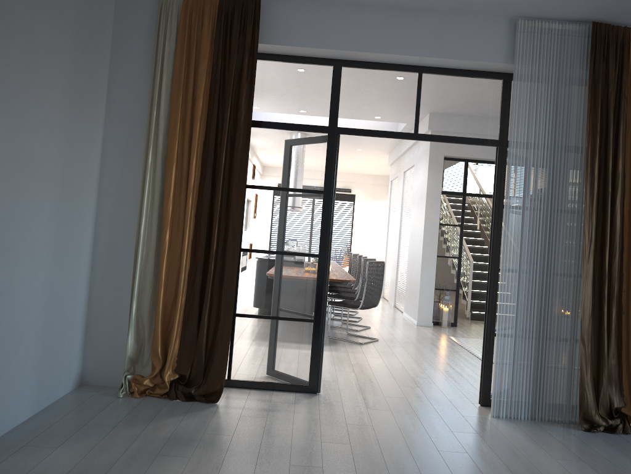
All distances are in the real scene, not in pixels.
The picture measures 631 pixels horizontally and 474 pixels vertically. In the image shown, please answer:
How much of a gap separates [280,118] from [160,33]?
111cm

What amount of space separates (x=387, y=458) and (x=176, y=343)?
1751 mm

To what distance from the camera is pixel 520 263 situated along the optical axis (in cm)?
417

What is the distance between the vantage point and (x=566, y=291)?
4.17 meters

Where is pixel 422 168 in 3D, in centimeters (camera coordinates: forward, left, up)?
(910, -178, 90)

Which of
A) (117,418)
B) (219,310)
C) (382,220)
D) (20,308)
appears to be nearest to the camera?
(20,308)

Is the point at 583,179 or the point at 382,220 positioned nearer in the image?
the point at 583,179

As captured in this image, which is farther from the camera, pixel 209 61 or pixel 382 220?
pixel 382 220

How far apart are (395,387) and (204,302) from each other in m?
1.89

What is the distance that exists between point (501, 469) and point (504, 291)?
1.41 metres

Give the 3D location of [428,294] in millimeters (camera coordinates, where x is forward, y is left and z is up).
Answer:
(8582, -1776, -1130)

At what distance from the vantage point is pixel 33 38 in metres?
3.08

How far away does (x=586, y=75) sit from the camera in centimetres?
422

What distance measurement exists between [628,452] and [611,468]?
0.41 metres

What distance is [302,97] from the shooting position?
4.44 m

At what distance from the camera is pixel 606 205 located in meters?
4.06

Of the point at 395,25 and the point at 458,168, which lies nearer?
the point at 395,25

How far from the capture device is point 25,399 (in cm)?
331

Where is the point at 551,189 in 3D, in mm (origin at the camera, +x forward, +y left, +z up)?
(4199, -1816, 252)

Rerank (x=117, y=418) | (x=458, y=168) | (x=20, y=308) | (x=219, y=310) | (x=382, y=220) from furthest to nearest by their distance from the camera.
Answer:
(x=382, y=220), (x=458, y=168), (x=219, y=310), (x=117, y=418), (x=20, y=308)

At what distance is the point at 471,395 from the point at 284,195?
7.65ft

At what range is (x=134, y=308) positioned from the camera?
4.02m

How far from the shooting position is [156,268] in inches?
162
